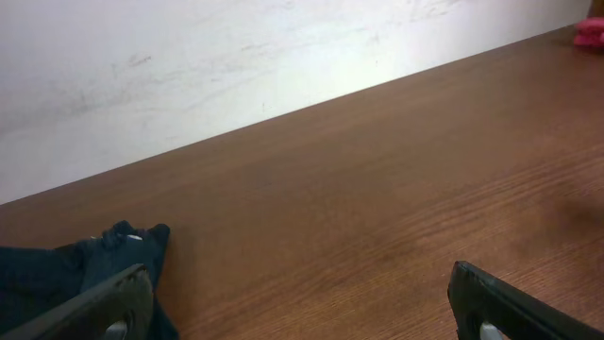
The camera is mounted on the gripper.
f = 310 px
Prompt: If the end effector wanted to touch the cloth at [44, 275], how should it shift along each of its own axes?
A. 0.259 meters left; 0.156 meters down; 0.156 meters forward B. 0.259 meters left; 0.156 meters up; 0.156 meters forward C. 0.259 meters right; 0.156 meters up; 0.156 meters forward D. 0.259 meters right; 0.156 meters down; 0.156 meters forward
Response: A.

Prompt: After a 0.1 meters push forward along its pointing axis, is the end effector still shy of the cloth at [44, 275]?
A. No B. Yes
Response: B.

